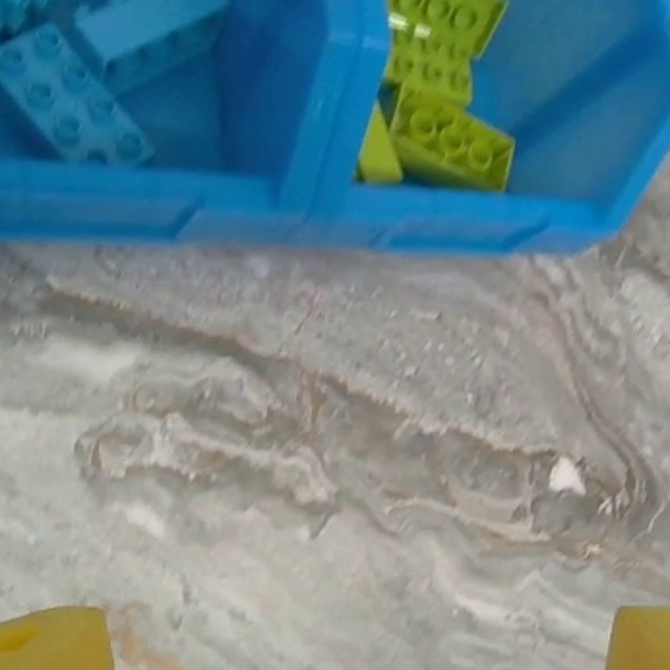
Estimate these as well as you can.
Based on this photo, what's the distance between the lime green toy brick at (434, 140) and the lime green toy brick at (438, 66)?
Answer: 47 millimetres
